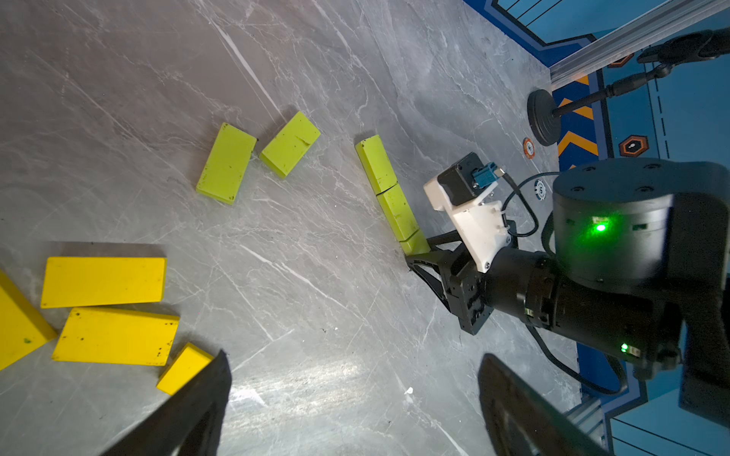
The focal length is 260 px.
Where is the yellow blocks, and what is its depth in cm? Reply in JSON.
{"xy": [102, 282], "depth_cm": 17.0}
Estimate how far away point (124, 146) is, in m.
0.195
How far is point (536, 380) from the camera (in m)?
0.444
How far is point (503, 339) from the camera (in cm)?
40.9
